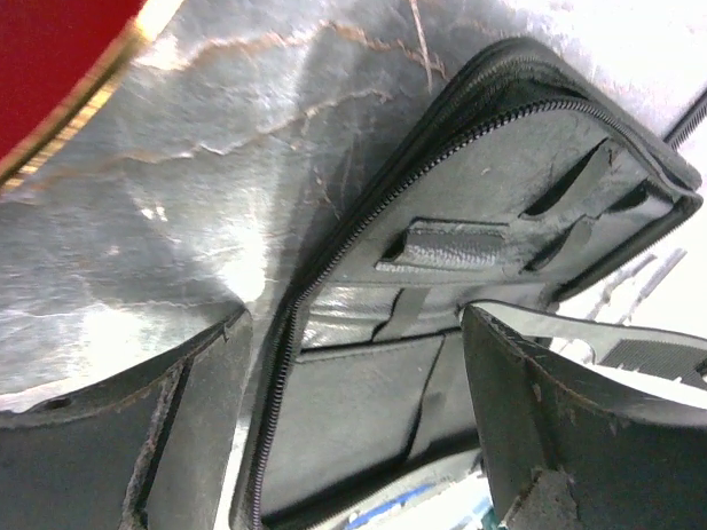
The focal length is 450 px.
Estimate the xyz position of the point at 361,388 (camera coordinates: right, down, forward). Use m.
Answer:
(0.004, 0.057, 0.208)

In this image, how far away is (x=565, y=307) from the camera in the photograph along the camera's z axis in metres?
0.340

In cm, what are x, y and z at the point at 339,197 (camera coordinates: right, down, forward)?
(-0.4, -2.1, 13.9)

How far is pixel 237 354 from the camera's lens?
0.134 m

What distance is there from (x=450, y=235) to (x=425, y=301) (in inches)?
1.76

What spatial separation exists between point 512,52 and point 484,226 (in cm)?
5.8

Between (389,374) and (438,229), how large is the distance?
0.305 feet

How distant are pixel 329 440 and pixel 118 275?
0.145m

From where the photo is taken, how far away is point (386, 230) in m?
0.137

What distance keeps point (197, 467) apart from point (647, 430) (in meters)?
0.089

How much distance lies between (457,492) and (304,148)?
0.597m

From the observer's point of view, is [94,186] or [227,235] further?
[227,235]

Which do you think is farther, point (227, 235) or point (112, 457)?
point (227, 235)

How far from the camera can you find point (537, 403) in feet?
0.279

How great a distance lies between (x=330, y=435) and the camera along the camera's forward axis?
221 mm

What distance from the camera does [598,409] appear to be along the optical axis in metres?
0.068

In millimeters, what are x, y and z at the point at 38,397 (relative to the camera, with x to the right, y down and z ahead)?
(-88, 37, 125)

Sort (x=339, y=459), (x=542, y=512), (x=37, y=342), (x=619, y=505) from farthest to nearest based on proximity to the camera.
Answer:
1. (x=339, y=459)
2. (x=37, y=342)
3. (x=542, y=512)
4. (x=619, y=505)

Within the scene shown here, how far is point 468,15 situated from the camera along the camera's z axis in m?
0.121

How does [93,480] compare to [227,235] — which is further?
[227,235]

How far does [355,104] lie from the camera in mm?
121

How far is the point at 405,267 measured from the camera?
15.5 cm

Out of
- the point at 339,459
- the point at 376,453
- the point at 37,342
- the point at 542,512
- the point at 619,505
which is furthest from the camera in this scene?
the point at 376,453
